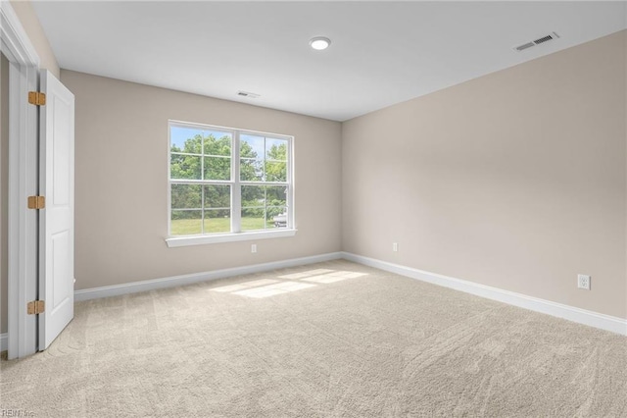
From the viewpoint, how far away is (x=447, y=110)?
12.8 feet

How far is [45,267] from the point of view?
2.30 metres

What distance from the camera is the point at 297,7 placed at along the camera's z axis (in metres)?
2.26

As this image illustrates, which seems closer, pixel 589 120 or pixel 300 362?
pixel 300 362

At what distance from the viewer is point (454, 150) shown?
3.87m

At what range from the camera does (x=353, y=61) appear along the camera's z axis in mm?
3141

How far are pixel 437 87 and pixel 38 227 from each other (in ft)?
14.3

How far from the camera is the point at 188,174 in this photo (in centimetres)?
417

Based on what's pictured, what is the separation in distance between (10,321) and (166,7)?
2549 mm

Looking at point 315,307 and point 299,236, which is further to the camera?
point 299,236

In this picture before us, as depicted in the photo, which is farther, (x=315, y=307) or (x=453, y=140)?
(x=453, y=140)

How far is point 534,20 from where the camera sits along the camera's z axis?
241 cm

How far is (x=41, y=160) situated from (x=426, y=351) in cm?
323

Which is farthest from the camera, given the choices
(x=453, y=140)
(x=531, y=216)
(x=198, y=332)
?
(x=453, y=140)

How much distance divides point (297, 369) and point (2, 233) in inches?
91.6

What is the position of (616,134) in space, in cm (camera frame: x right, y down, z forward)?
(262, -64, 262)

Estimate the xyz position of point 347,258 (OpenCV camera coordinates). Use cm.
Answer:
(62, 91, 557)

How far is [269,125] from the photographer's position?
4816 mm

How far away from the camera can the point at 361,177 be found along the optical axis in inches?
207

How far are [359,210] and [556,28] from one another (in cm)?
340

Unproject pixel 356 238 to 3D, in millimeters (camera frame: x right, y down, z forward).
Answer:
(758, 531, 5395)

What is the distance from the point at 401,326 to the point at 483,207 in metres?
1.82

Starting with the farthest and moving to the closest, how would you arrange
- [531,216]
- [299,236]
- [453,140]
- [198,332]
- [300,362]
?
[299,236] > [453,140] > [531,216] > [198,332] > [300,362]
